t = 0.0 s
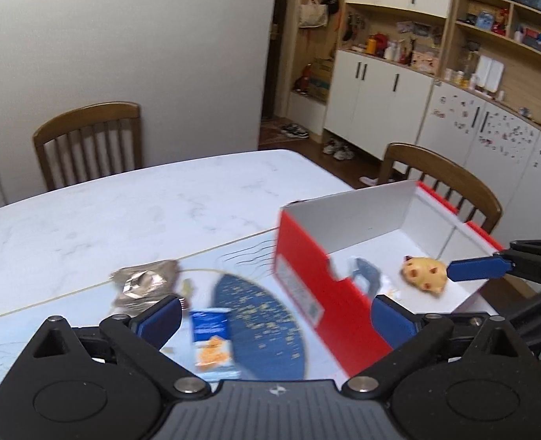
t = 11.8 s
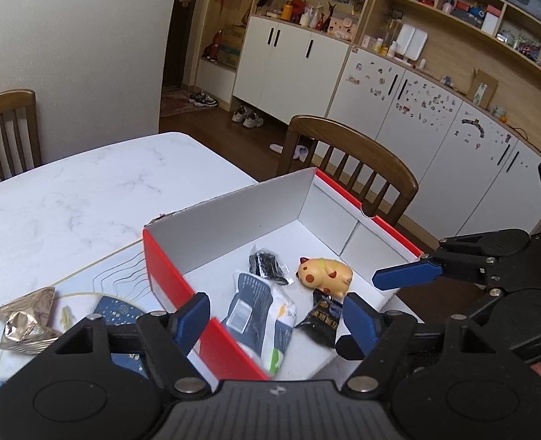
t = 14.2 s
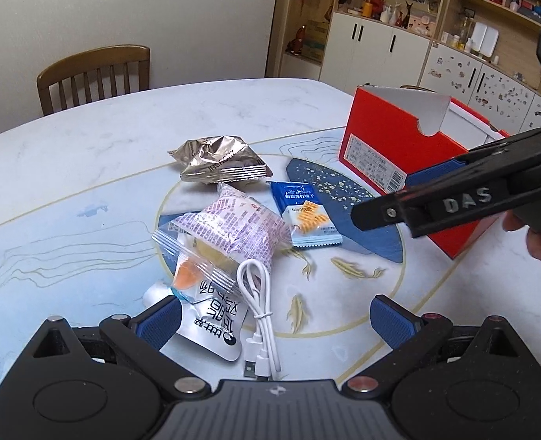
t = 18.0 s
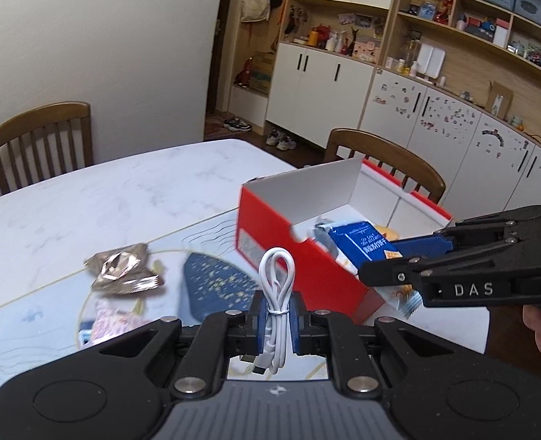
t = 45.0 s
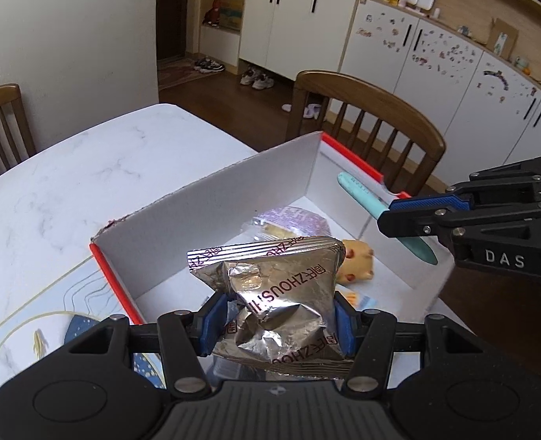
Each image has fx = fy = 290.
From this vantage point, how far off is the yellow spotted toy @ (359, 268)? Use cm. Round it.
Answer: 30 centimeters
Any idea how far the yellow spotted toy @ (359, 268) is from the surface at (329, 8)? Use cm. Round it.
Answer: 194 centimeters
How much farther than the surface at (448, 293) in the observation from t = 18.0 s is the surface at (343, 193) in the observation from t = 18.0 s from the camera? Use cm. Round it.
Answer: 43 centimeters
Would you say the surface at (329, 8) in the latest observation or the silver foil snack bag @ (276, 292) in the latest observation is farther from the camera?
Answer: the surface at (329, 8) in the latest observation
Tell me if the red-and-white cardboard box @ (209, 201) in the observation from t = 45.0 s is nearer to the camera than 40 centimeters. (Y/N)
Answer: Y
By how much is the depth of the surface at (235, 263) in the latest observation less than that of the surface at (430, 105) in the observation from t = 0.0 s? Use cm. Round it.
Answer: 159 centimeters
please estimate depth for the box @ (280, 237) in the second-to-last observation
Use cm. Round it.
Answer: 35 centimeters
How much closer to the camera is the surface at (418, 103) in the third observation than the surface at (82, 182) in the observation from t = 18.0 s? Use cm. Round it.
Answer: 10 centimeters
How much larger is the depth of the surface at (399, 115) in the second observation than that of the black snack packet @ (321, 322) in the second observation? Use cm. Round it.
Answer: 133 centimeters
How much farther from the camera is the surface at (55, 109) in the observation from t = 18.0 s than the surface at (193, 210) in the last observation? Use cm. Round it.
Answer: 56 centimeters
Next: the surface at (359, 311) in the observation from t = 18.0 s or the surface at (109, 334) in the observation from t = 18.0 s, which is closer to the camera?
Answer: the surface at (109, 334) in the observation from t = 18.0 s
